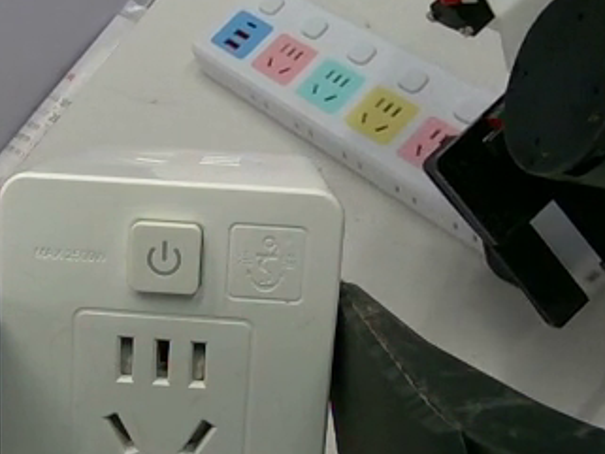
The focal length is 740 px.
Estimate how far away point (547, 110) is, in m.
0.219
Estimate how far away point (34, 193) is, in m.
0.126
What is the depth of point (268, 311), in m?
0.125
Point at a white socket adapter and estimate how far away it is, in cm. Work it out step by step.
Pixel: (166, 289)
Edges: (0, 314), (333, 336)
Size in pixels = sqrt((333 - 0)^2 + (336 - 314)^2) = 334 px
Actual size ≈ 5.7 cm
Depth = focal length * actual size / size in pixels = 740 * 5.7 / 334 = 12.6 cm
